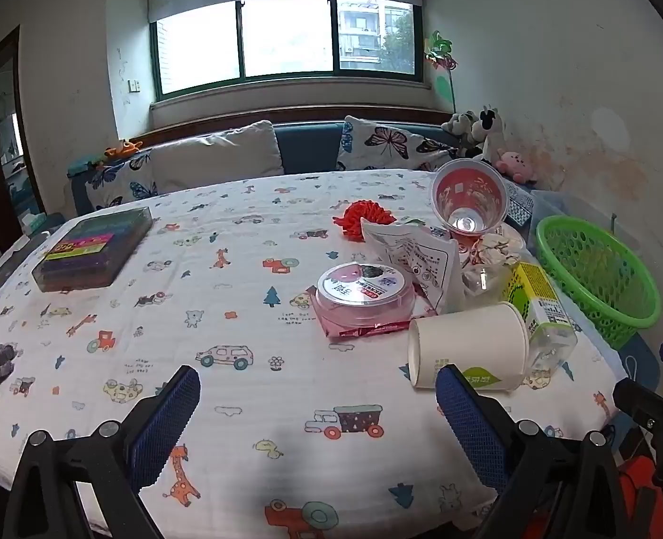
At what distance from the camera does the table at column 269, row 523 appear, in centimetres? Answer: 12.6 centimetres
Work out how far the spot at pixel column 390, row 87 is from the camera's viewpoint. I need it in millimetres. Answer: 1808 millimetres
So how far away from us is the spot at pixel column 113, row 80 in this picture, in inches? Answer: 40.7 inches
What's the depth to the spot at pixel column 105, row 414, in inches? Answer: 6.8 inches
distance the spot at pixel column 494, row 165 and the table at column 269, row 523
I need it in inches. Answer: 59.2 inches
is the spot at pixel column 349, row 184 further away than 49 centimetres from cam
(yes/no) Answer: Yes
